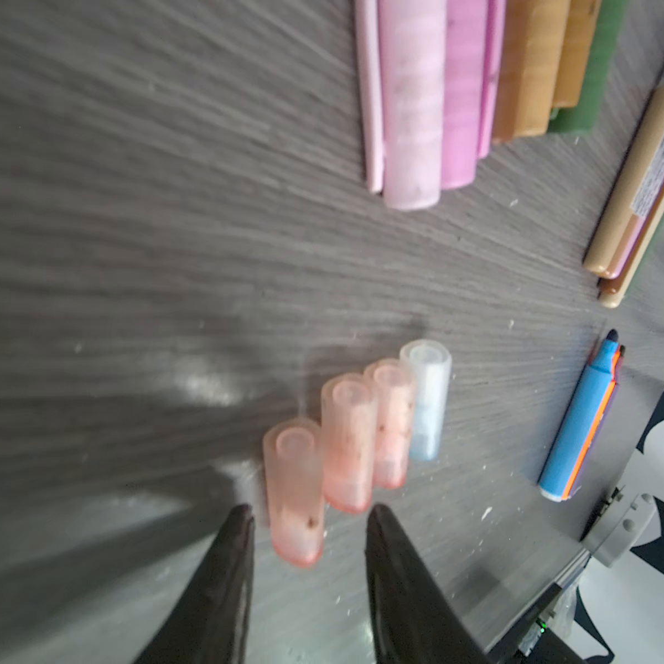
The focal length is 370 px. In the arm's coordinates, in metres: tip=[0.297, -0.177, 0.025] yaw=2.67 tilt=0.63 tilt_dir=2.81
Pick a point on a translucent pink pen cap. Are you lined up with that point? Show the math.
Translucent pink pen cap: at (292, 439)
Going straight down, the gripper lands at: (299, 524)
Gap right in the picture ≈ 0.003 m
Gap up in the picture ≈ 0.018 m
Picture right, in the arm's axes = (cos(yaw), sin(yaw)) = (cos(2.67), sin(2.67)) = (-0.891, 0.454)
Picture up, in the arm's axes = (-sin(yaw), cos(yaw)) = (-0.454, -0.891)
Move = gap right × picture right + gap up × picture up = 0.003 × (-0.891, 0.454) + 0.018 × (-0.454, -0.891) = (-0.011, -0.015) m
Target = tip + move = (0.297, -0.177) + (-0.011, -0.015) = (0.286, -0.192) m
Length of the move = √((-0.011)² + (-0.015)²) = 0.019 m
Lined up (within 0.02 m)? 0.019 < 0.02, so yes
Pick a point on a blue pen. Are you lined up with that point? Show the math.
Blue pen: at (595, 388)
Going straight down, the gripper lands at: (299, 524)
Gap right in the picture ≈ 0.242 m
Gap up in the picture ≈ -0.053 m, after correcting for the viewing angle (in raw pixels, the point is above the landing spot)
Picture right, in the arm's axes = (cos(yaw), sin(yaw)) = (cos(2.67), sin(2.67)) = (-0.891, 0.454)
Picture up, in the arm's axes = (-sin(yaw), cos(yaw)) = (-0.454, -0.891)
Move = gap right × picture right + gap up × picture up = 0.242 × (-0.891, 0.454) + (-0.053) × (-0.454, -0.891) = (-0.192, 0.157) m
Target = tip + move = (0.297, -0.177) + (-0.192, 0.157) = (0.105, -0.020) m
Length of the move = √((-0.192)² + 0.157²) = 0.248 m
Lined up (within 0.02 m)? 0.248 ≥ 0.02, so no
